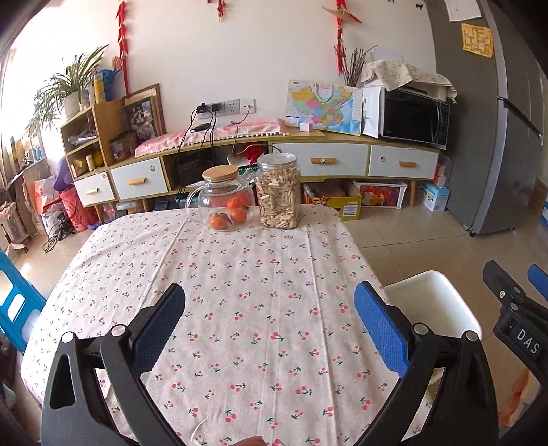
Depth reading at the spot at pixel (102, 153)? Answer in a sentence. The distance between the lens and the spot at pixel (102, 153) is 0.851 m.
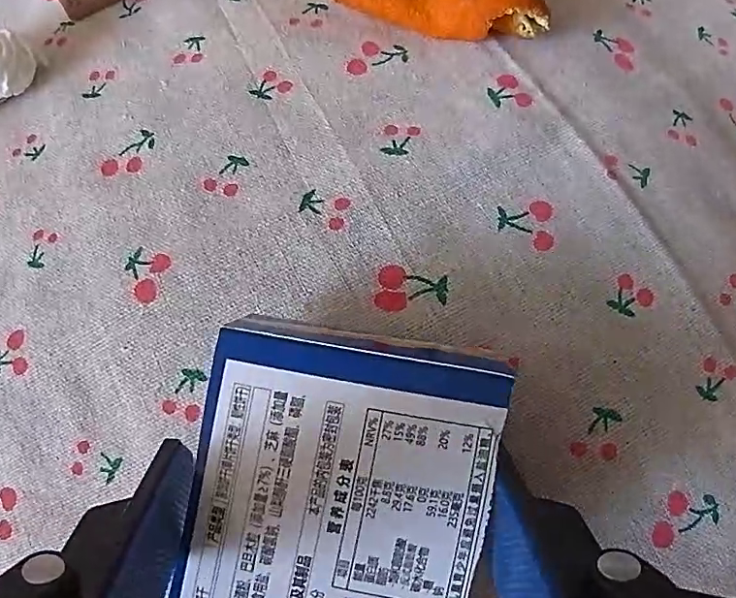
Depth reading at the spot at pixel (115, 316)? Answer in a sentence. The distance between the lens and the spot at pixel (115, 316) is 0.143 m.
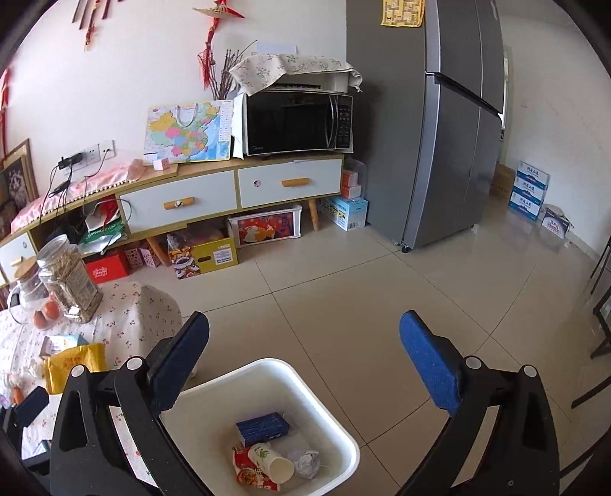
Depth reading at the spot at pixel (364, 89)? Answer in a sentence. The distance between the lens and the spot at pixel (364, 89) is 0.929 m.
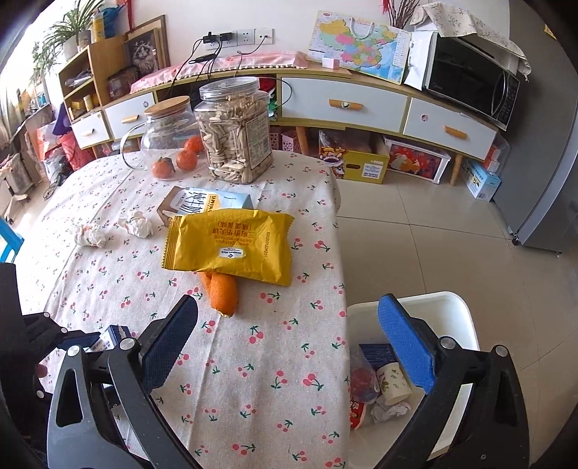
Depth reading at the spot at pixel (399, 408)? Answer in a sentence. The distance between the lens and the spot at pixel (399, 408) is 0.291 m.
